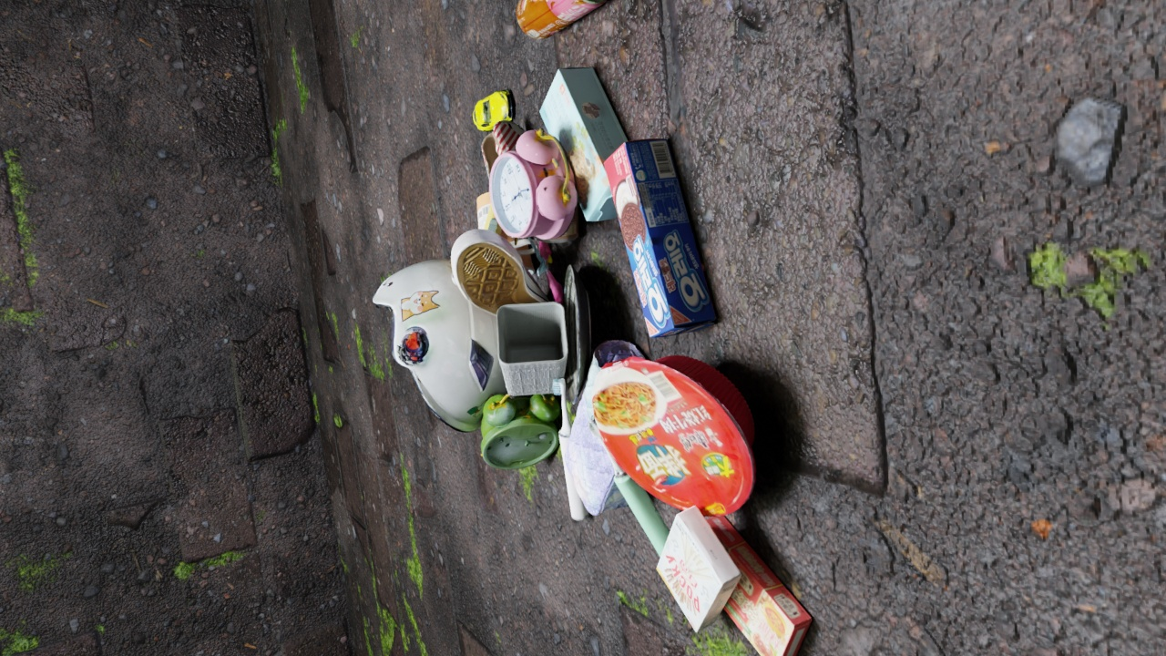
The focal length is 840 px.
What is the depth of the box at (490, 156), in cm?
116.9
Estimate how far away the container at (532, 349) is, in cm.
113.5
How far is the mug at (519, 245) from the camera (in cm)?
122.5
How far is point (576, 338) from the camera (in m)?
1.058
